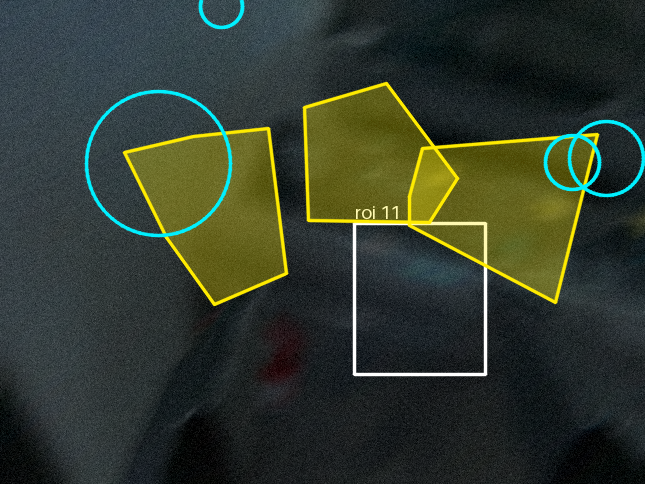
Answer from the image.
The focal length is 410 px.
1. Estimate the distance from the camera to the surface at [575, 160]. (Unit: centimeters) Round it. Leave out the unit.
54
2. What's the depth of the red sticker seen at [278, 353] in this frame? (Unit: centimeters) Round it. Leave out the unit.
28
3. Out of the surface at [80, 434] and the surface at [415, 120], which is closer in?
surface at [80, 434]
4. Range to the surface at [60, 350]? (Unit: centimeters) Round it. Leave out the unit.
36
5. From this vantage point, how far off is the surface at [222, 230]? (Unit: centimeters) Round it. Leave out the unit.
26
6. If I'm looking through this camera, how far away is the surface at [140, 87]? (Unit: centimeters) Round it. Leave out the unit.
35
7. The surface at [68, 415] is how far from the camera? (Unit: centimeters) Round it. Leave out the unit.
40
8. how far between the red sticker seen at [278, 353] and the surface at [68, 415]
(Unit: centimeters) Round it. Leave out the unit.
26
